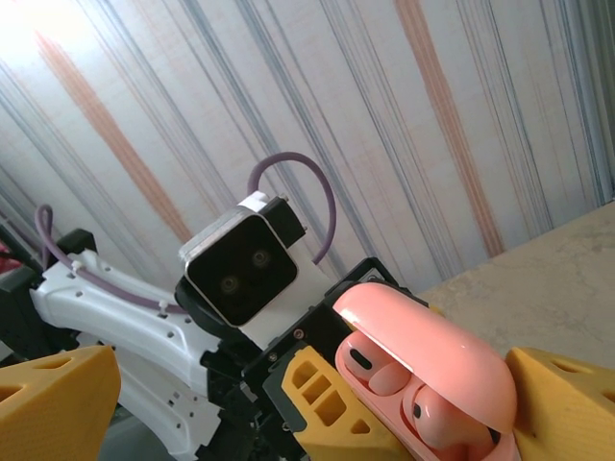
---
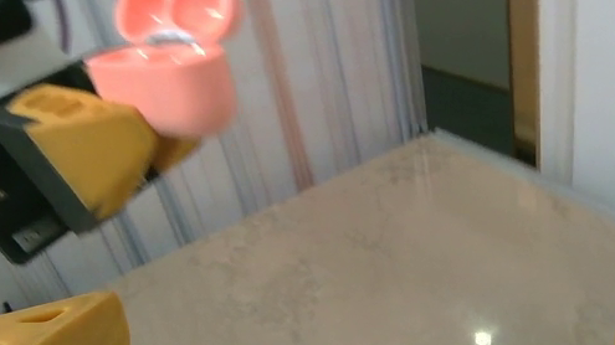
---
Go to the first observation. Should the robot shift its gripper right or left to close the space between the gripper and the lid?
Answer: Right.
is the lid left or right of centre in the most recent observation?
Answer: Left.
